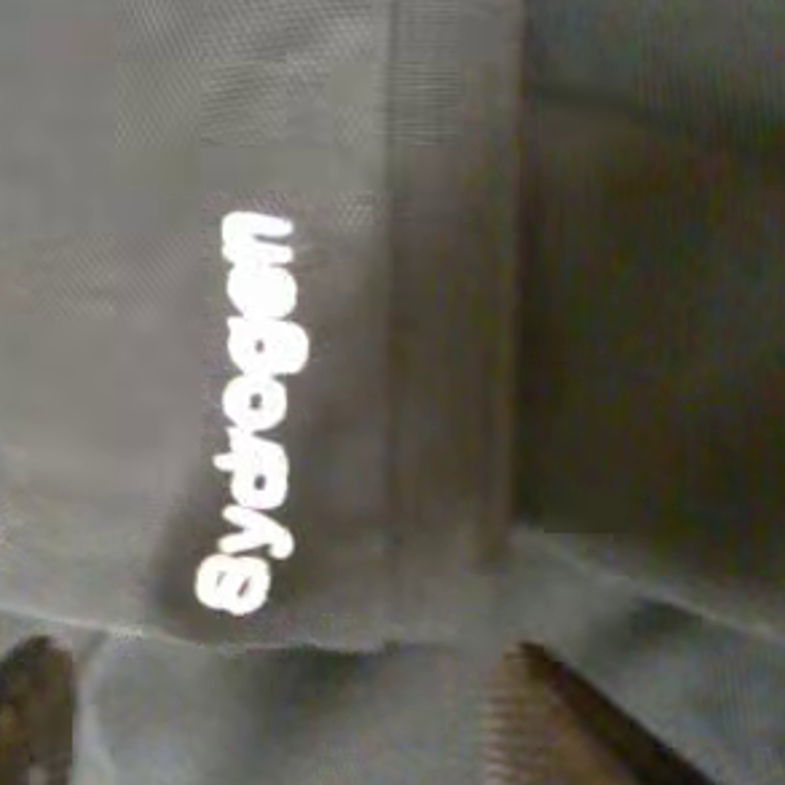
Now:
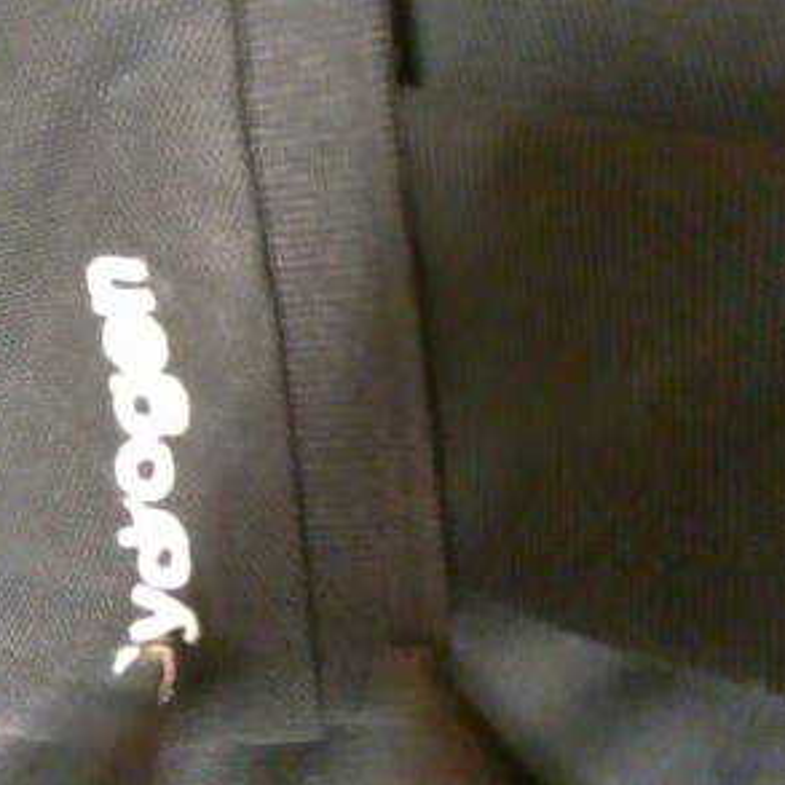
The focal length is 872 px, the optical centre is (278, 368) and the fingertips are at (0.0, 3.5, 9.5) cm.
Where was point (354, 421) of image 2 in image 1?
[450, 380]
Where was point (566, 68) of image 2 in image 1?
[667, 98]
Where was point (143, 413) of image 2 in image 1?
[258, 353]
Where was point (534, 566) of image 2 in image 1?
[586, 511]
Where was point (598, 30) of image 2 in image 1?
[698, 71]
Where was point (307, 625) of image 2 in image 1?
[387, 549]
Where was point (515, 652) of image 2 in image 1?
[545, 584]
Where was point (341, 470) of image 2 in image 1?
[433, 419]
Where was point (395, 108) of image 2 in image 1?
[523, 117]
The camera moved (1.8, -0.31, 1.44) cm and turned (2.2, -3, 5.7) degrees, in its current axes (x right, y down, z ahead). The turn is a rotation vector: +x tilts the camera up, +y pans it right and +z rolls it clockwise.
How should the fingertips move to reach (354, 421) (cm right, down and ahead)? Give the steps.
Match in image 1: (450, 380)
Lens distortion: small
Without the rotation = (450, 380) rotated by (-2.2, 3, -5.7) degrees = (500, 394)
Disparity in x = 500 - 354 = 146 px
Pixels from centre = 500 - 278 = 222 px
Depth = (focal length * move right - pixels from centre * move ahead) / disparity = (872 * 1.8 - 222 * 1.44) / 146 = (1569.6 - 319.68) / 146 = 1249.92 / 146 = 8.6 cm
Right of the camera = (x - centre x) * depth / focal length = (354 - 278) * 8.6 / 872 = 0.7 cm
Down from the camera = (y - centre y) * depth / focal length = (421 - 368) * 8.6 / 872 = 0.5 cm
From the fingertips = (right, down, depth) - fingertips = (0.7, 0.5, 8.6) - (0.0, 3.5, 9.5) = (0.7, -3.0, -0.9) cm
Between the fingers? no
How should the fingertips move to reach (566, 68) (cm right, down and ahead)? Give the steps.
Match in image 1: (667, 98)
Lens distortion: small
Without the rotation = (667, 98) rotated by (-2.2, 3, -5.7) degrees = (690, 88)
Disparity in x = 690 - 566 = 124 px
Pixels from centre = 690 - 278 = 412 px
Depth = (focal length * move right - pixels from centre * move ahead) / disparity = (872 * 1.8 - 412 * 1.44) / 124 = (1569.6 - 593.28) / 124 = 976.32 / 124 = 7.9 cm
Right of the camera = (x - centre x) * depth / focal length = (566 - 278) * 7.9 / 872 = 2.6 cm
Down from the camera = (y - centre y) * depth / focal length = (68 - 368) * 7.9 / 872 = -2.7 cm
From the fingertips = (right, down, depth) - fingertips = (2.6, -2.7, 7.9) - (0.0, 3.5, 9.5) = (2.6, -6.2, -1.6) cm
Between the fingers? no
